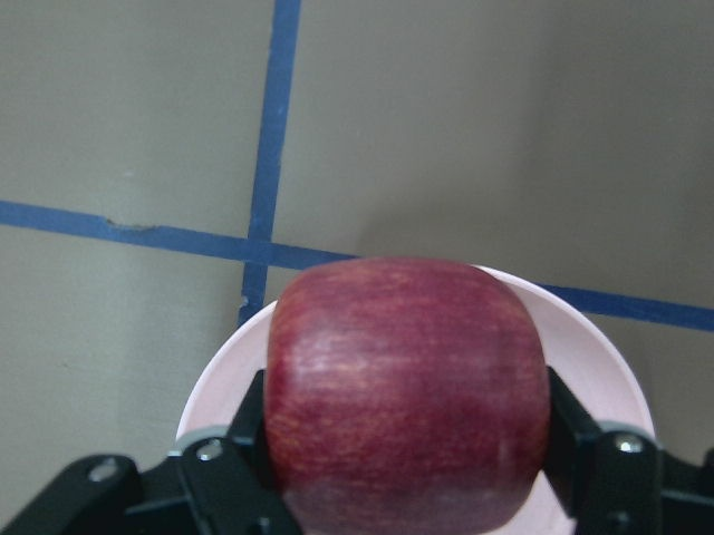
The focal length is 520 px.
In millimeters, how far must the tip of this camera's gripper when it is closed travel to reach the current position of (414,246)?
75

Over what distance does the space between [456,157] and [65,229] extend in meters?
0.164

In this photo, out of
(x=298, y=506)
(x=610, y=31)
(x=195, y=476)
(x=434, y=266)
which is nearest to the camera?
(x=195, y=476)

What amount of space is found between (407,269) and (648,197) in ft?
0.424

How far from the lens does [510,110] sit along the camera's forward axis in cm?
20.6

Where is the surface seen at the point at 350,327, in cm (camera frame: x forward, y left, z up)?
(12.3, 0.4, -1.5)

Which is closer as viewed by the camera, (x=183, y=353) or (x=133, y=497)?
(x=133, y=497)

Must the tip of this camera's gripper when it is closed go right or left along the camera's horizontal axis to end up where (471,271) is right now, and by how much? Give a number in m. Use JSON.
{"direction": "right", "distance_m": 0.019}

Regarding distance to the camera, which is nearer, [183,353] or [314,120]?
[314,120]

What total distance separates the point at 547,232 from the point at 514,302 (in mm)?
85

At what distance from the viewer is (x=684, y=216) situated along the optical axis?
21.5 cm

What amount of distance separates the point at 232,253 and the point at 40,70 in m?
0.102

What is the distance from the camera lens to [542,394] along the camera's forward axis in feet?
0.418

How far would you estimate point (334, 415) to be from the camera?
11.5 cm

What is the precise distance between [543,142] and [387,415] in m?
0.141

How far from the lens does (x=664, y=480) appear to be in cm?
9.4

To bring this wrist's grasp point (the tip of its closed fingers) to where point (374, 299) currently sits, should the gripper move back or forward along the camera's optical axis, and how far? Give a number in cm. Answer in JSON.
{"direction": "back", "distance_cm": 3.0}

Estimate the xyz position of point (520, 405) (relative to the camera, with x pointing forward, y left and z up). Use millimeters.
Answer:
(122, -36, -33)

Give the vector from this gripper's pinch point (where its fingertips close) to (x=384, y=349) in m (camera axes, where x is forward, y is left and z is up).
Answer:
(-0.039, 0.007, 0.019)

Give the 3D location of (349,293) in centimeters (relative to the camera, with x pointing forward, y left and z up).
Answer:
(13.1, 0.4, -0.7)

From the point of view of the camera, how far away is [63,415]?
0.774 ft

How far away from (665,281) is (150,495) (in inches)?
8.29

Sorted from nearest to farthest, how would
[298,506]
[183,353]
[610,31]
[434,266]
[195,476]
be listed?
[195,476]
[298,506]
[434,266]
[610,31]
[183,353]

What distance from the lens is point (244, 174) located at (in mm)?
211

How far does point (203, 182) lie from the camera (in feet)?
0.696

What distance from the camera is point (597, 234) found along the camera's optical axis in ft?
0.710

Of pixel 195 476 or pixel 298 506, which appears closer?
pixel 195 476
